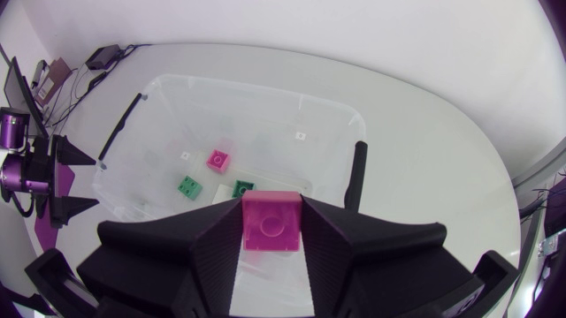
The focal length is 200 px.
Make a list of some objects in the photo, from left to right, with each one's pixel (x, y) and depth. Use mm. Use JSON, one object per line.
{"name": "clear plastic bin", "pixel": [179, 149], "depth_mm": 332}
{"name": "green toy block", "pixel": [190, 188], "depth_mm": 322}
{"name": "green toy block", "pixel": [240, 186], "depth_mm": 323}

